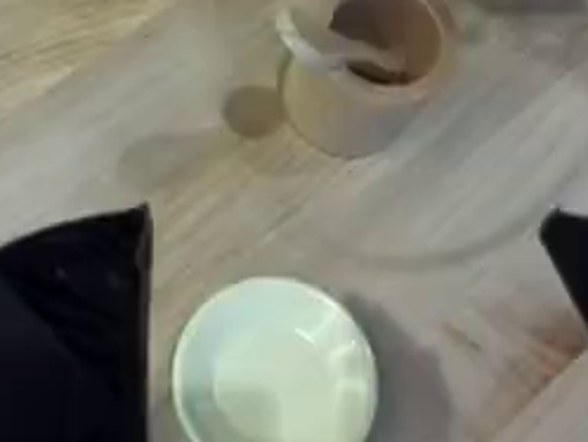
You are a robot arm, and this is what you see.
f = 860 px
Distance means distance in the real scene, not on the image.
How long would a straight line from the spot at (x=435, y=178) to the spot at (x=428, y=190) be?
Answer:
About 0.7 cm
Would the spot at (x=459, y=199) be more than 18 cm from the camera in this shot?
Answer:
Yep
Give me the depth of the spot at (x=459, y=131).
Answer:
About 39.9 cm
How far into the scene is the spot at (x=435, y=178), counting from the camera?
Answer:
About 39.0 cm
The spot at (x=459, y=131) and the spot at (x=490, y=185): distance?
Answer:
About 2.8 cm
